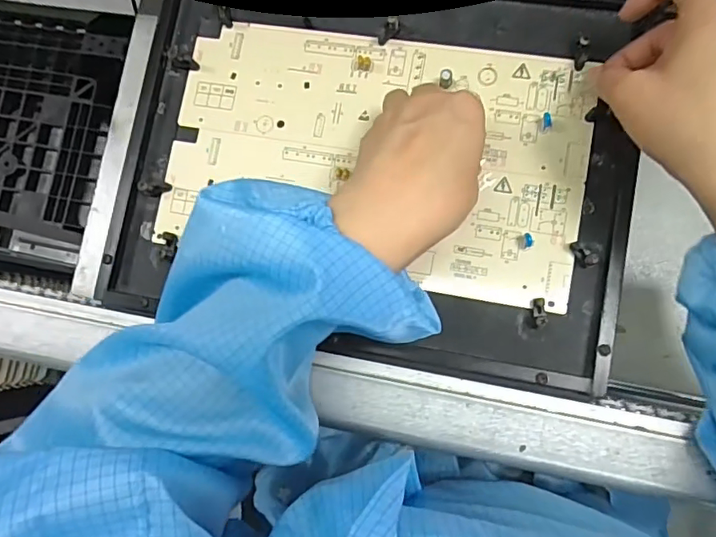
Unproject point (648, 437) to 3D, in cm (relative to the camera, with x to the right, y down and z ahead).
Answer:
(17.9, 10.4, 32.3)

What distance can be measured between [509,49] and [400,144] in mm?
158

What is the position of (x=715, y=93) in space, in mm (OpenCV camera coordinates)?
(173, -85, 254)

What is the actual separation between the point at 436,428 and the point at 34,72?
1.09 metres

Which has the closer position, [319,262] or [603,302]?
[319,262]

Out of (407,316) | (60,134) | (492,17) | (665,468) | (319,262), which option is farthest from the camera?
(60,134)

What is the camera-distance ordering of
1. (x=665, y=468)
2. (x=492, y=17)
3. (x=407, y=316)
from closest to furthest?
(x=407, y=316)
(x=665, y=468)
(x=492, y=17)

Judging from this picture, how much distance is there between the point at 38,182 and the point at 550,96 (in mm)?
1007

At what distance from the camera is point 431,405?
13.38 inches

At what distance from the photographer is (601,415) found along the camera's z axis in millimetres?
332

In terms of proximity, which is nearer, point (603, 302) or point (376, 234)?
point (376, 234)

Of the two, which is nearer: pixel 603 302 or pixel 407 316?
pixel 407 316

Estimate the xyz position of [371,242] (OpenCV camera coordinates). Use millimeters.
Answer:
(6, -12, 253)

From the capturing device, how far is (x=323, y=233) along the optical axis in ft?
0.78

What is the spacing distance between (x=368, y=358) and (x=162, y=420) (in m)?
0.14

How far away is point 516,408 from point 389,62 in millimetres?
252

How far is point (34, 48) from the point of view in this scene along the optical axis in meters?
1.04

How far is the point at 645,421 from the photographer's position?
1.084 ft

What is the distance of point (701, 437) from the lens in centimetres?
32.0

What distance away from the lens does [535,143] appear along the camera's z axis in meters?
0.36

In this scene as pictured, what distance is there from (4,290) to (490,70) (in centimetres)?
38.6

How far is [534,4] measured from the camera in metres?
0.36

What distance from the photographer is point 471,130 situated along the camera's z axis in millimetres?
278
